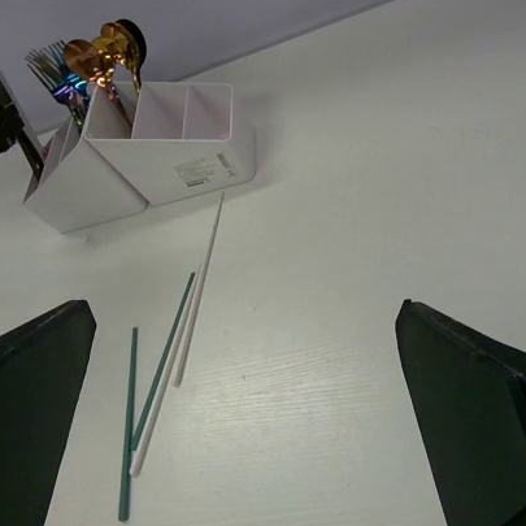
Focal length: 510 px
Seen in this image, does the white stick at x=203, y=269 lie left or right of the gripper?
left
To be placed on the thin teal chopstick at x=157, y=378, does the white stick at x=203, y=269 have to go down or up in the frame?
down
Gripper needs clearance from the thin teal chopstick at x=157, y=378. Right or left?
right
